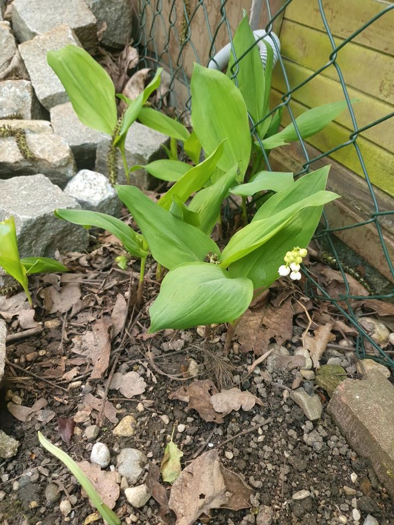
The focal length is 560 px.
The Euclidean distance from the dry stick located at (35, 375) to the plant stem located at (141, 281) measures 6 inches.
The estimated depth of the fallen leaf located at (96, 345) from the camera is 23 inches.
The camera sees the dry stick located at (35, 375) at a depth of 22 inches.
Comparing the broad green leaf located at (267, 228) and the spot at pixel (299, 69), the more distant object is the spot at pixel (299, 69).
